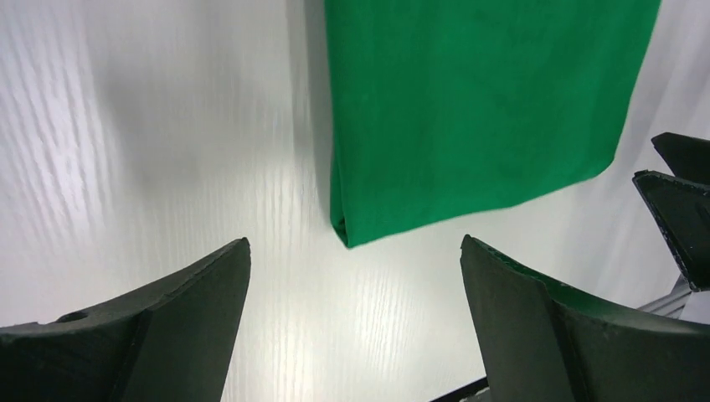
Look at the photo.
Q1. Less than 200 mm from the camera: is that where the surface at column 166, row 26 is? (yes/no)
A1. yes

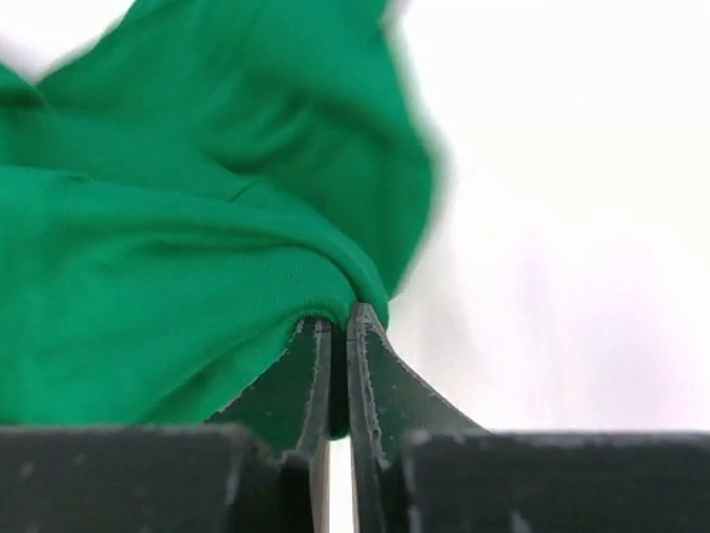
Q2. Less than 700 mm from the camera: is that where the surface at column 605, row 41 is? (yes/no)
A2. yes

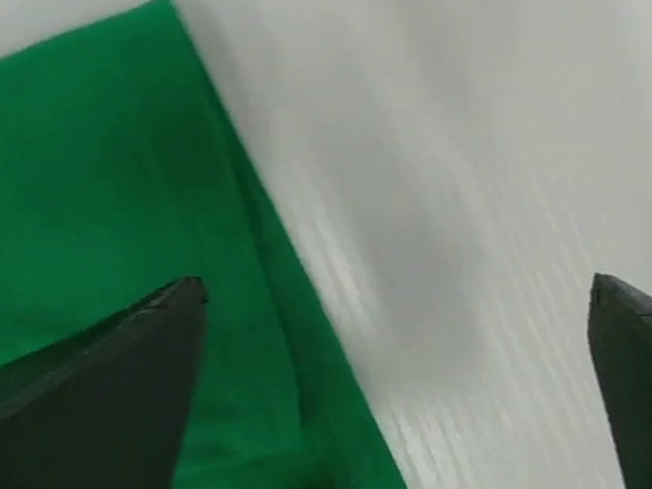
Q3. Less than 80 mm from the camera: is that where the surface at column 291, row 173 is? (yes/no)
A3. no

